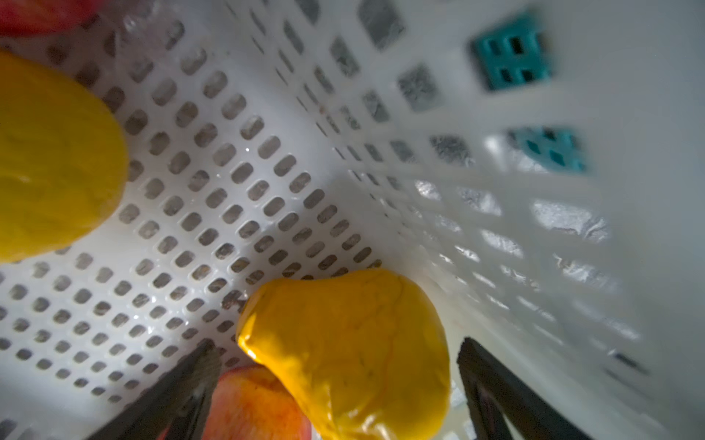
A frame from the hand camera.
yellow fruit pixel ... [351, 343]
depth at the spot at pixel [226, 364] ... 5.5 inches.
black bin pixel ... Not in view.
